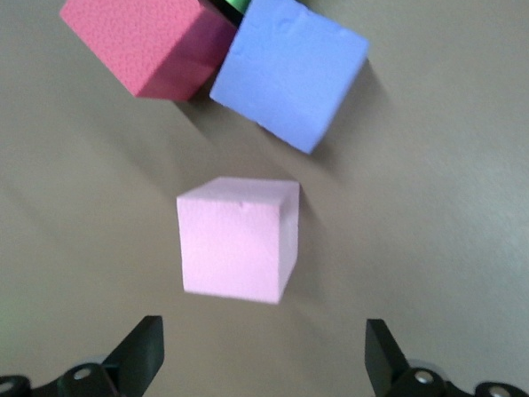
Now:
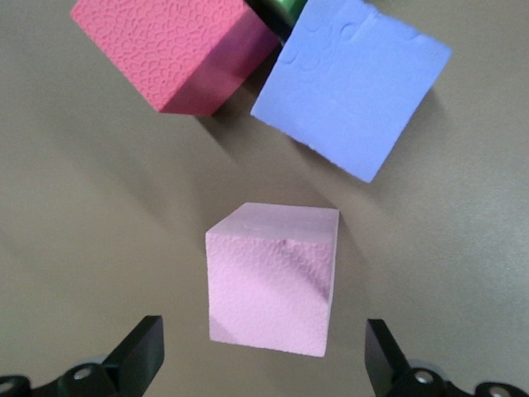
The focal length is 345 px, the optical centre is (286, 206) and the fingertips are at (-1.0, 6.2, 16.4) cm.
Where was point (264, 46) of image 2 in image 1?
[228, 39]
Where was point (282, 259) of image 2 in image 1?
[240, 220]
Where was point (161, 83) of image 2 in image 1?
[136, 72]
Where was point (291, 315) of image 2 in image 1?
[249, 268]
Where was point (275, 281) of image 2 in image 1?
[235, 238]
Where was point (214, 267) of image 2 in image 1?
[184, 227]
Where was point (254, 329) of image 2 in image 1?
[219, 281]
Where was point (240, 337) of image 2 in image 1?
[208, 288]
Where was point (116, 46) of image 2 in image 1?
[98, 41]
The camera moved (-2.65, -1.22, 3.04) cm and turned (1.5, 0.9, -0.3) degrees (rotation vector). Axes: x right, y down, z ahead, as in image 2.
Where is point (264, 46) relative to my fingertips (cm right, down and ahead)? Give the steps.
In image 1: (228, 39)
Lens distortion: small
Without the rotation = (228, 39) rotated by (-1.5, -0.9, 0.3) degrees = (224, 49)
Shift in x = 224 − 264 = -40 px
Pixels from centre = 224 − 286 = -62 px
Depth = (focal length × move right − pixels from centre × move ahead) ÷ shift = (345 × (-2.65) − (-62) × 3.04) ÷ (-40) = (-914.25 − (-188.48)) ÷ (-40) = -725.77 ÷ (-40) = 18.1 cm
Right of the camera = (x − centre x) × depth ÷ focal length = (264 − 286) × 18.1 ÷ 345 = -1.2 cm
Down from the camera = (y − centre y) × depth ÷ focal length = (46 − 206) × 18.1 ÷ 345 = -8.4 cm
Offset = (right, down, depth) − fingertips = (-1.2, -8.4, 18.1) − (-1.0, 6.2, 16.4) = (-0.2, -14.6, 1.7) cm
Between the fingers? no
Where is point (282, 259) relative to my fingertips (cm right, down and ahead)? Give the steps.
In image 1: (240, 220)
Lens distortion: small
Without the rotation = (240, 220) rotated by (-1.5, -0.9, 0.3) degrees = (234, 229)
Shift in x = 234 − 282 = -48 px
Pixels from centre = 234 − 286 = -52 px
Depth = (focal length × move right − pixels from centre × move ahead) ÷ shift = (345 × (-2.65) − (-52) × 3.04) ÷ (-48) = (-914.25 − (-158.08)) ÷ (-48) = -756.17 ÷ (-48) = 15.8 cm
Right of the camera = (x − centre x) × depth ÷ focal length = (282 − 286) × 15.8 ÷ 345 = -0.2 cm
Down from the camera = (y − centre y) × depth ÷ focal length = (259 − 206) × 15.8 ÷ 345 = 2.4 cm
Offset = (right, down, depth) − fingertips = (-0.2, 2.4, 15.8) − (-1.0, 6.2, 16.4) = (0.8, -3.8, -0.6) cm
Between the fingers? no
